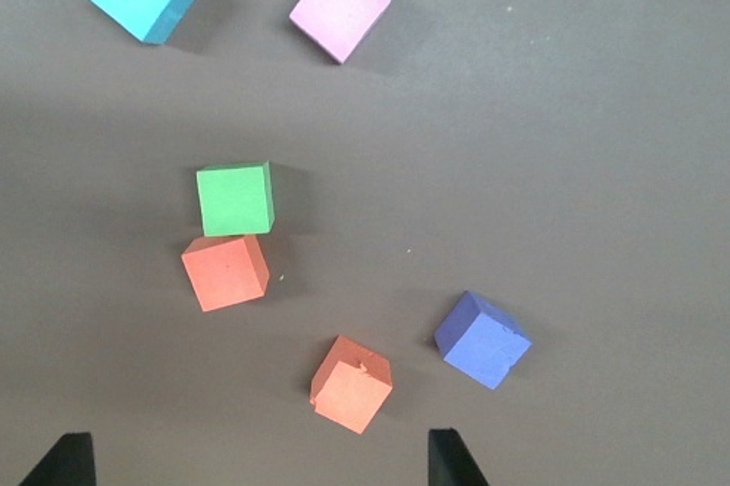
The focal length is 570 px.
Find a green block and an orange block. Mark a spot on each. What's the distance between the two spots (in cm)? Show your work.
Green block: at (235, 200), depth: about 50.5 cm
Orange block: at (350, 389), depth: about 54.6 cm
Offset in the image plane: about 20.8 cm
Depth offset = 54.6 - 50.5 = 4.1 cm
Total distance = sqrt(offset in the image plane^2 + depth offset^2) = sqrt(20.8^2 + 4.1^2) = 21.2 cm
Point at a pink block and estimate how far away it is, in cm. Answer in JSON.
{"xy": [341, 5], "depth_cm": 45.6}
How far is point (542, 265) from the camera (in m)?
0.56
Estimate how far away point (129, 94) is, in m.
0.55
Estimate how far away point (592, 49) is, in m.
0.50
